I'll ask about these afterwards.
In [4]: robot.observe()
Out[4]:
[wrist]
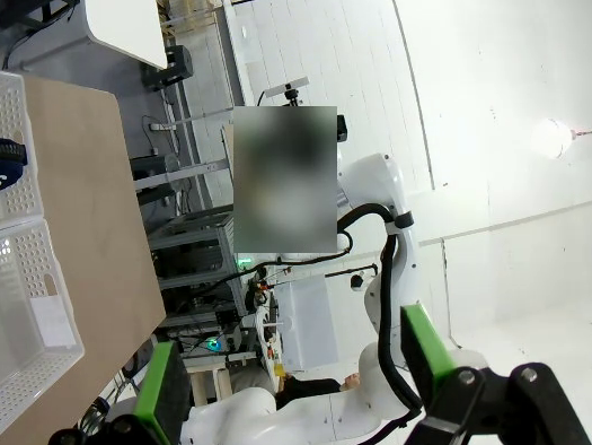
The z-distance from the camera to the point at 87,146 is 0.78m.
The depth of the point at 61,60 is 2.02m.
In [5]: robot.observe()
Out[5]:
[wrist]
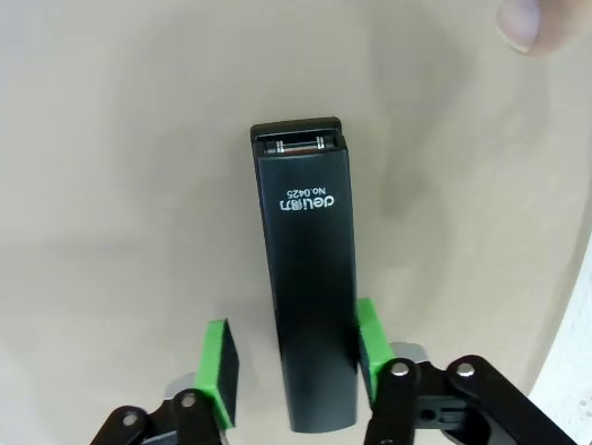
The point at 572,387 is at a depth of 0.26m.
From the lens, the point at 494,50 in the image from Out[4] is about 3.38m away.
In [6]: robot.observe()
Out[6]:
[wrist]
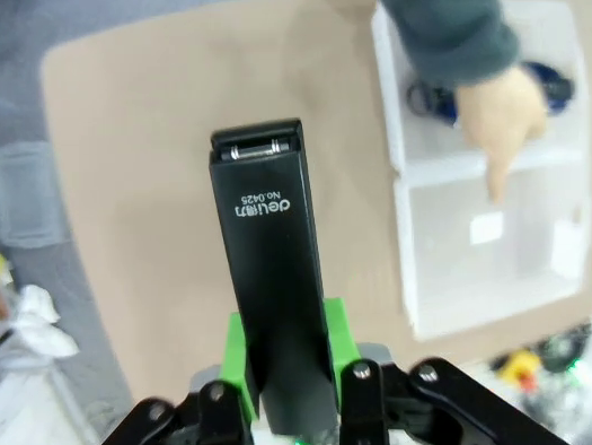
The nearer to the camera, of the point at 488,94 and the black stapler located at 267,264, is the black stapler located at 267,264.
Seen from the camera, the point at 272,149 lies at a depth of 0.12m.
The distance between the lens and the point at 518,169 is 0.53m.
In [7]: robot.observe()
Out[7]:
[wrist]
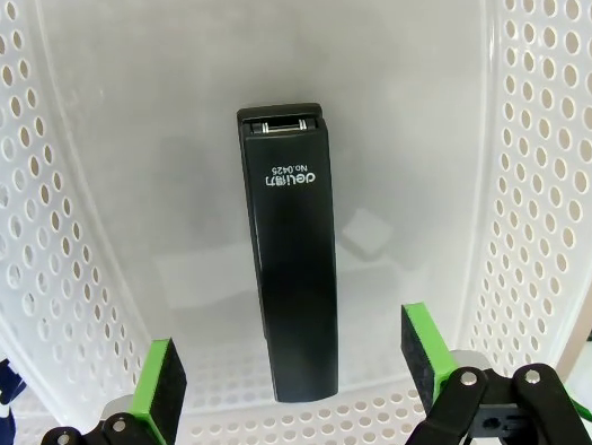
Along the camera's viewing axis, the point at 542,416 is 0.08m out.
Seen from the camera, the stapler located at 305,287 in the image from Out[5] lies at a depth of 0.13m.
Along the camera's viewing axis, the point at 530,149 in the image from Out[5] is 0.16m out.
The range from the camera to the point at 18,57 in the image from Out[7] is 0.12m.
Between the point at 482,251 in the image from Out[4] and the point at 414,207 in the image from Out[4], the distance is 0.84m.
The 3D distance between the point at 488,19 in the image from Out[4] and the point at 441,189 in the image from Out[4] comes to 1.75m.
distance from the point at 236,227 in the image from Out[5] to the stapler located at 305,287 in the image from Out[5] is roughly 0.05m
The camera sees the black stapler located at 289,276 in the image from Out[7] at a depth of 0.14m.
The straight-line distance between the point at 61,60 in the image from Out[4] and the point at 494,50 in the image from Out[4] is 3.65m.
